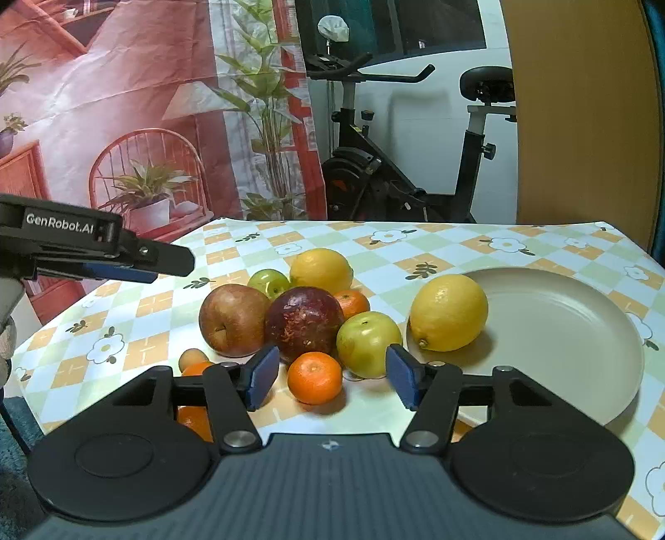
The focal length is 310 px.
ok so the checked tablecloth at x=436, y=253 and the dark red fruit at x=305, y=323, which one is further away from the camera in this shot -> The checked tablecloth.
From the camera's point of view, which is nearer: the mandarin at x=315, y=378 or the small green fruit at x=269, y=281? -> The mandarin.
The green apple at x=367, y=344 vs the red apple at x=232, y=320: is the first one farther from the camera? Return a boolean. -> False
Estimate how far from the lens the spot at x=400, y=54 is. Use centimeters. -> Approx. 125.5 centimeters.
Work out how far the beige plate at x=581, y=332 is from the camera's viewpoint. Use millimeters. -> Approx. 193 millimeters.
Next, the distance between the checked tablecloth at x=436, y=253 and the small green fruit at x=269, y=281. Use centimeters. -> Approx. 22.1 centimeters.
